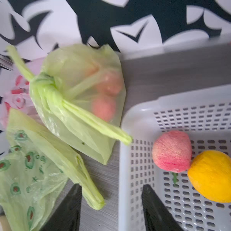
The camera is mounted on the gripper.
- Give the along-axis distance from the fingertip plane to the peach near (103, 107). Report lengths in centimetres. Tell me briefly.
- Approximately 20.7 cm.
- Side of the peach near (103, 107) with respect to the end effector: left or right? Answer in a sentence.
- I'd say left.
